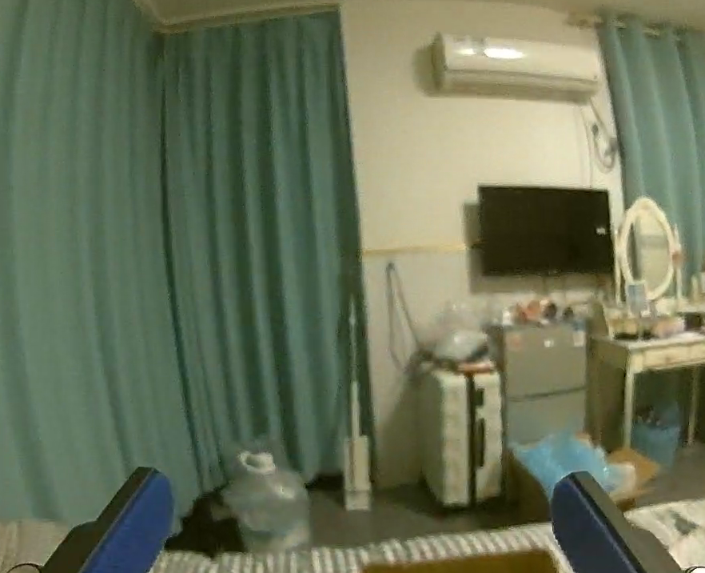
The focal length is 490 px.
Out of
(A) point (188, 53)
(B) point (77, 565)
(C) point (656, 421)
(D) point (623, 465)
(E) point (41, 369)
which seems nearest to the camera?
(B) point (77, 565)

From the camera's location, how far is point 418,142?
2.309 meters

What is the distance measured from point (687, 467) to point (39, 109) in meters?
3.002

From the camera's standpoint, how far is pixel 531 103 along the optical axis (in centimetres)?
233.2

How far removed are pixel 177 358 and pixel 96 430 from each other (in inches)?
34.22

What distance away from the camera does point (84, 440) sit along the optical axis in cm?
125.9

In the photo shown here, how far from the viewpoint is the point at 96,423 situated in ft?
4.444

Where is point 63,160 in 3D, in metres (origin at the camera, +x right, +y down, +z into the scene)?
(-0.876, -0.406, 1.292)

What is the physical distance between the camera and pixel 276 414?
2307 mm

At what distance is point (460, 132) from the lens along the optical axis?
2.311 m

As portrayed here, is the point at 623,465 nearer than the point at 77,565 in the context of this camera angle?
No

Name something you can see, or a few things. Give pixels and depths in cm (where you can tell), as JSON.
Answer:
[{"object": "white suitcase", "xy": [461, 436], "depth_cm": 188.5}, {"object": "dressing table", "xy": [673, 362], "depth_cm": 190.2}, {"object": "bed stand teal curtains", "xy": [203, 280], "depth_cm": 227.4}, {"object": "water jug", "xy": [270, 510]}]

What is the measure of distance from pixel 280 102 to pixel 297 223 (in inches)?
24.57

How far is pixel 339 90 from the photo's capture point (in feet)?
7.543

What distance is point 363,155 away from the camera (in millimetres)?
2313

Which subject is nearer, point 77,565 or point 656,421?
point 77,565

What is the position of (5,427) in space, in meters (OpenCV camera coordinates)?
(-0.803, 0.301, 0.900)

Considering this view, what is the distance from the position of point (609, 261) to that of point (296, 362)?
5.386 ft
